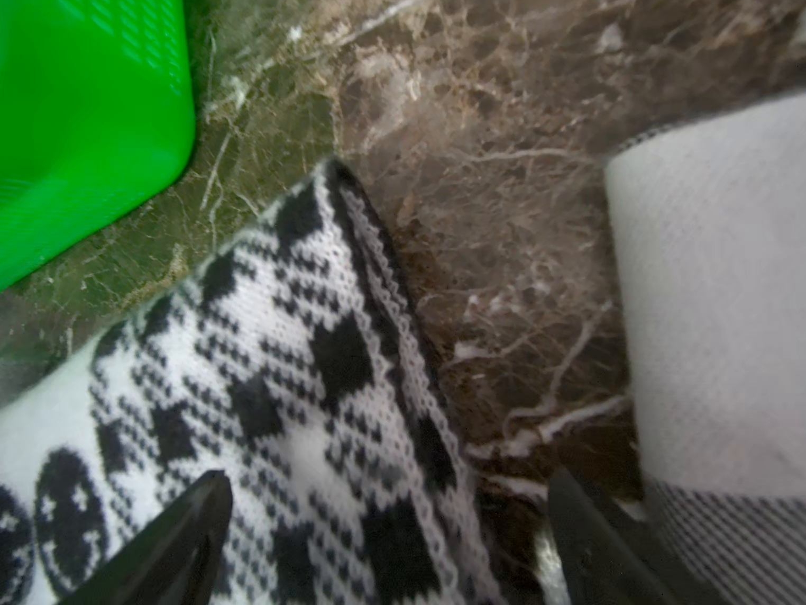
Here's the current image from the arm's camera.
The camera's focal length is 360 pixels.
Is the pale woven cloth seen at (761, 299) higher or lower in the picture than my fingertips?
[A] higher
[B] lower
A
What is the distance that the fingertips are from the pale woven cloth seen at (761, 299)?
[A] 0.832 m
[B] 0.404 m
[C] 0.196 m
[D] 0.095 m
D
